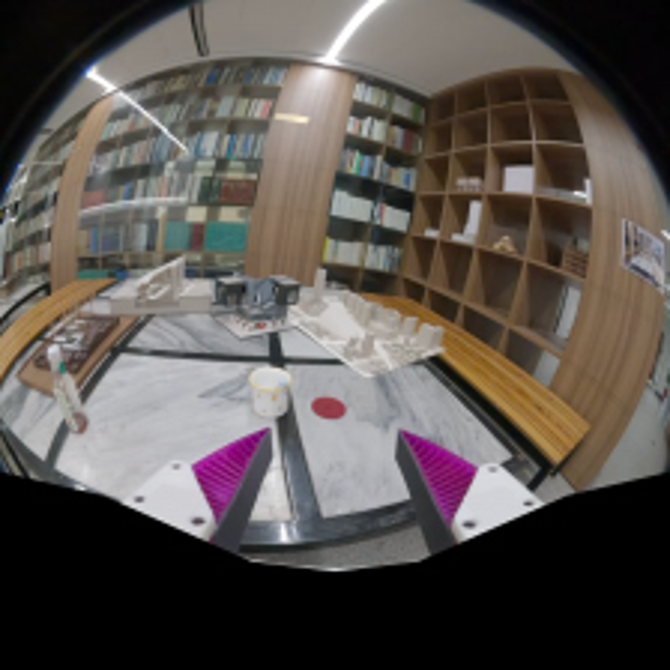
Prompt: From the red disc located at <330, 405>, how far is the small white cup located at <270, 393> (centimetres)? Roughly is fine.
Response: 19 centimeters.

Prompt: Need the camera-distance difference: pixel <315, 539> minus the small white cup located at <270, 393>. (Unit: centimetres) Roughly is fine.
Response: -23 centimeters.

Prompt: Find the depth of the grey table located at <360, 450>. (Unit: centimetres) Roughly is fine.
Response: 54 centimeters.

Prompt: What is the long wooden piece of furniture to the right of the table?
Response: It is a slatted wooden bench.

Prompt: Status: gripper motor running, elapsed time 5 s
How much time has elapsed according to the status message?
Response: The status message gives an elapsed time of 5 s.

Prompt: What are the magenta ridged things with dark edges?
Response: They are the two fingers of the gripper.

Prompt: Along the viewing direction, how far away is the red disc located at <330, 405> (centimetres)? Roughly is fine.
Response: 68 centimeters.

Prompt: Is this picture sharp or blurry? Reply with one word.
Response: Blurry

